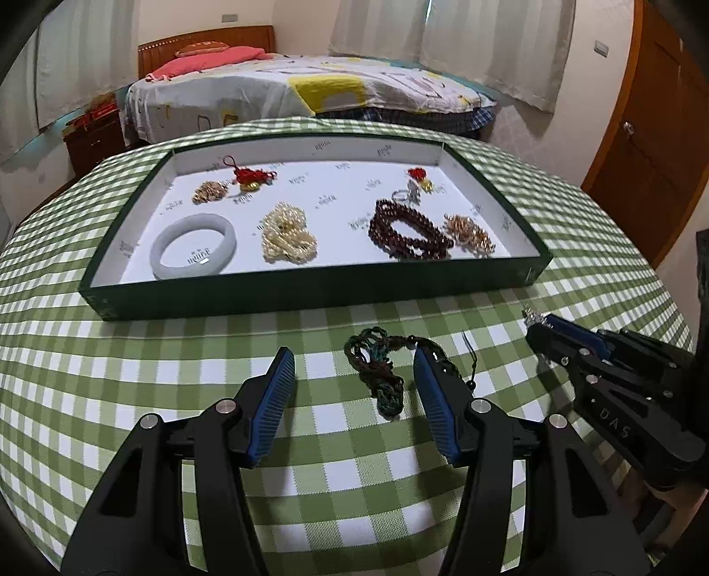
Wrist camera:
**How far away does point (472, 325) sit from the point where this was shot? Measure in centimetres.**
about 16.5 centimetres

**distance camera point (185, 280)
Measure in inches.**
about 4.6 inches

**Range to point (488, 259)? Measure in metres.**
about 0.152 metres

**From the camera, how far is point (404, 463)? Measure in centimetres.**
about 10.7 centimetres

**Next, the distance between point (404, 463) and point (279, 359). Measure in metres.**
about 0.076 metres

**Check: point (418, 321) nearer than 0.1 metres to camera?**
no

